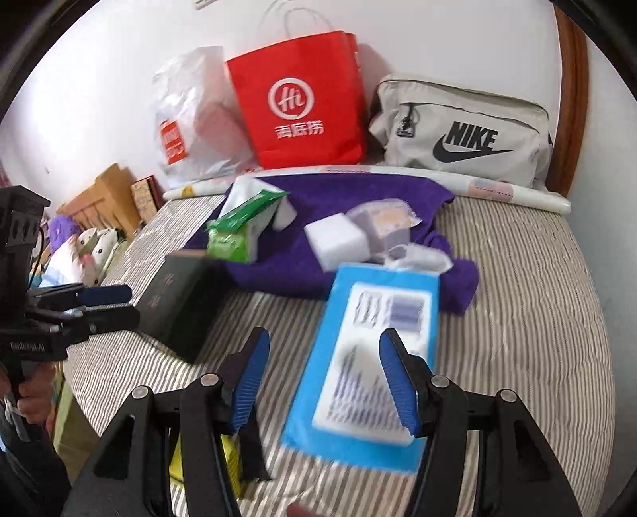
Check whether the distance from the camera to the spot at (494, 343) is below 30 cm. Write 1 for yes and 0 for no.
1
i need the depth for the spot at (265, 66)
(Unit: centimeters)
Approximately 31.5 cm.
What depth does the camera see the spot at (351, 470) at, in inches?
Approximately 5.9 in.
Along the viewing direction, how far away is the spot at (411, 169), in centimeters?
Approximately 35.4 cm.
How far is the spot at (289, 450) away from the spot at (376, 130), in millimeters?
Approximately 485 mm.
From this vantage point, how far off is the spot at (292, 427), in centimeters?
Approximately 13.4 cm.
